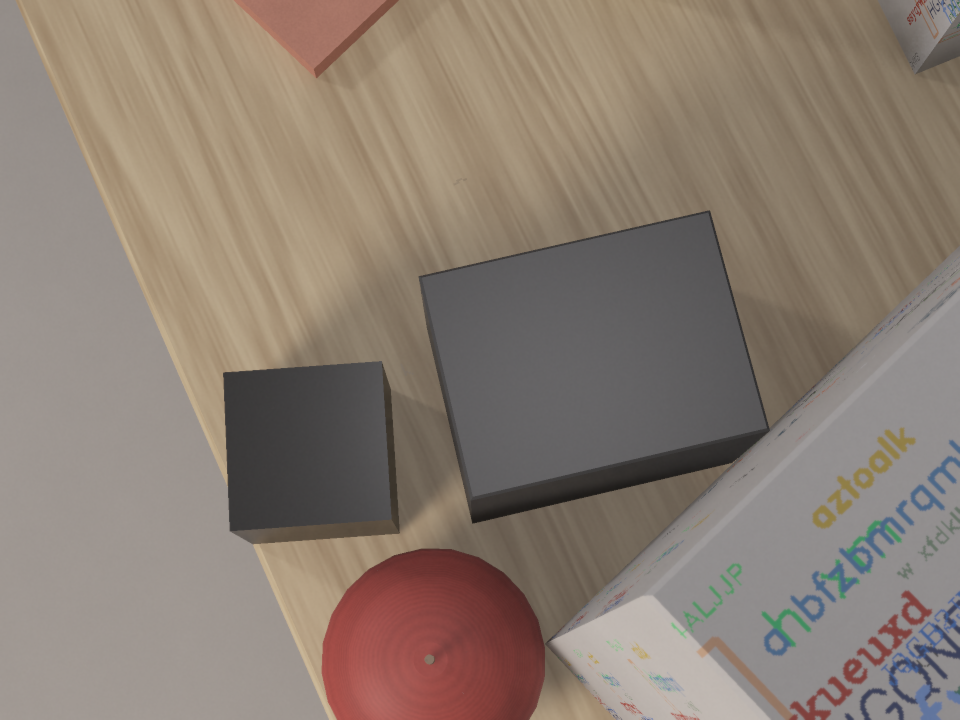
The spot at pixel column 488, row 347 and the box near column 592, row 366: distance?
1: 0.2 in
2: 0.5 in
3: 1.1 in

3

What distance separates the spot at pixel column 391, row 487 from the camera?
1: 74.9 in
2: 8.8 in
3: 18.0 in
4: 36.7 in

3

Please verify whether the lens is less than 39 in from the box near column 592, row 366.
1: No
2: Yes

2

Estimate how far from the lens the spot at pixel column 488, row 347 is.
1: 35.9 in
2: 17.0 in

2

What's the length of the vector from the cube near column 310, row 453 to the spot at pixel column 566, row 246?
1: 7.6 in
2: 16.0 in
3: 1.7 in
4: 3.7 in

4

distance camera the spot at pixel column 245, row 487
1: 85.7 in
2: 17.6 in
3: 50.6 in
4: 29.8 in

2

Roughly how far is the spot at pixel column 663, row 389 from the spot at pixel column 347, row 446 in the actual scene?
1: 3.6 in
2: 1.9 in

1

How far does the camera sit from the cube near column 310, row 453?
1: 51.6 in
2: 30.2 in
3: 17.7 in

3

